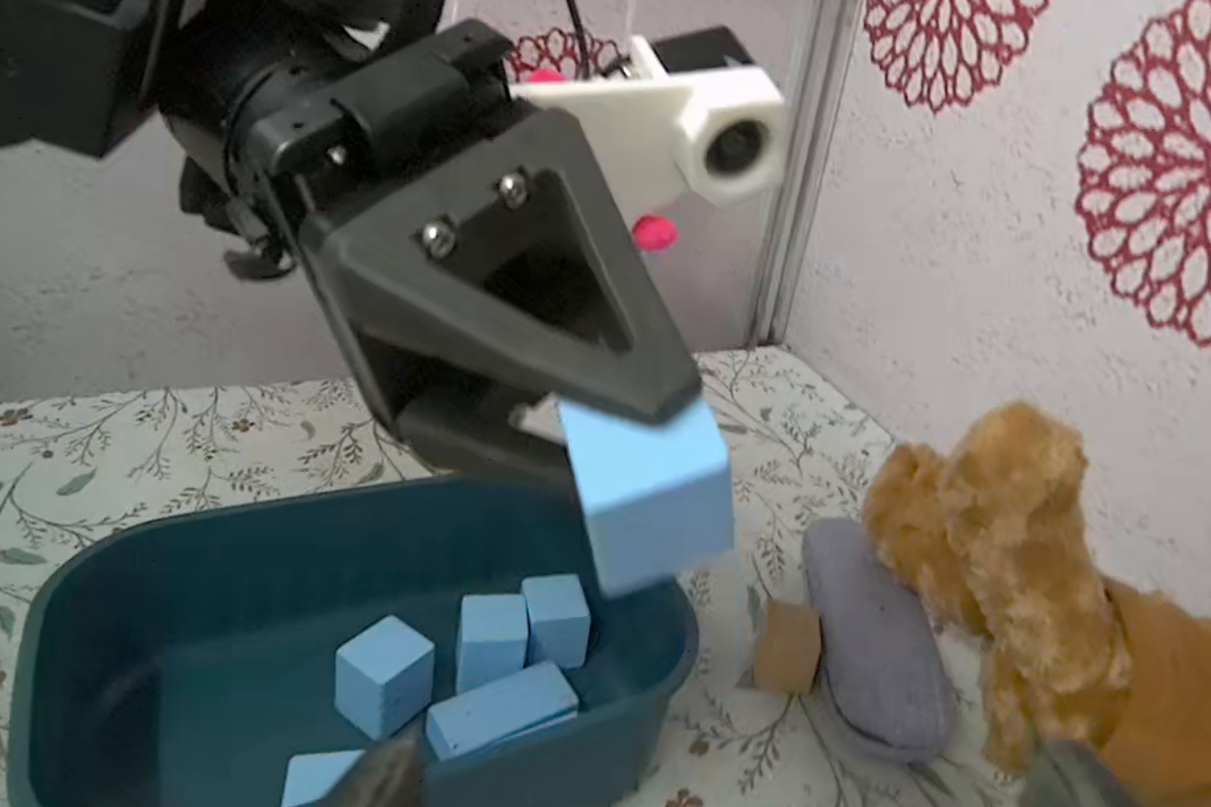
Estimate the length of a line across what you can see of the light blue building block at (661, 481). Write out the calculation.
Actual span ~ 3.1 cm
Opposite edges: (580, 501), (729, 466)
Apparent span = sqrt((729 - 580)**2 + (501 - 466)**2) = 153 px
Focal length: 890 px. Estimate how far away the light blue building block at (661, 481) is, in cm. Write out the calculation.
Distance = focal length * actual span / apparent span = 890 * 3.1 / 153 = 18.0 cm
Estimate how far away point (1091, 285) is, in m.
0.622
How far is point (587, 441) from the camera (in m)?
0.185
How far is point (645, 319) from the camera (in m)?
0.200
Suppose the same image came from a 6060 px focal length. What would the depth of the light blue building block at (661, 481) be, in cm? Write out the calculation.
Distance = focal length * actual span / apparent span = 6060 * 3.1 / 153 = 122.8 cm
